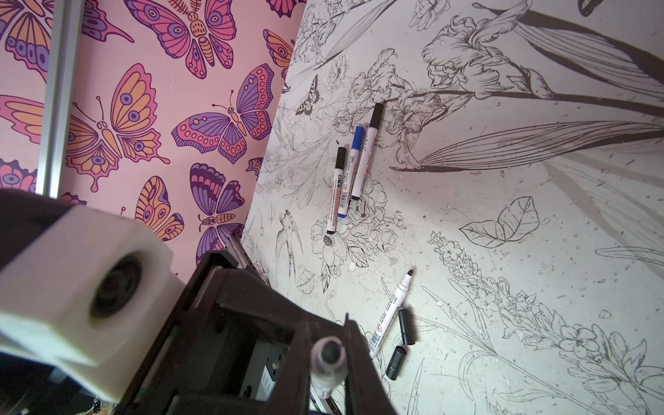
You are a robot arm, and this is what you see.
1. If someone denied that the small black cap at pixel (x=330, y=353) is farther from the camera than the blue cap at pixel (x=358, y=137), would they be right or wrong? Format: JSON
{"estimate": "right"}
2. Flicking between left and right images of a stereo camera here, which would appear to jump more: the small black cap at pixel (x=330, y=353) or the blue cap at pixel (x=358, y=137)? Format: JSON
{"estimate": "the small black cap"}
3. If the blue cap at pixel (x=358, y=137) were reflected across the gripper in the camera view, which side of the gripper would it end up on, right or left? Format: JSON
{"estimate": "left"}
